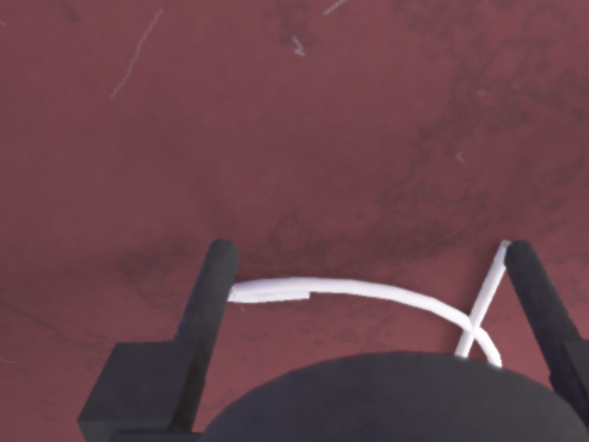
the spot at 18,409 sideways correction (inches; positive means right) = -5.8
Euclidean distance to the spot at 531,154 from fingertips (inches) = 2.3
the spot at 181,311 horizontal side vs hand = left
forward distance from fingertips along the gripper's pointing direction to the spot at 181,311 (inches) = 0.3
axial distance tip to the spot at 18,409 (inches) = 0.3
